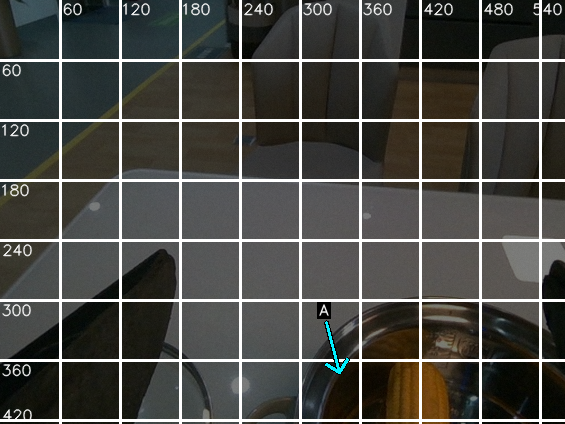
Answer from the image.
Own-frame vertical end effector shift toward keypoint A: Down.
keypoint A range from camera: 0.33 meters.
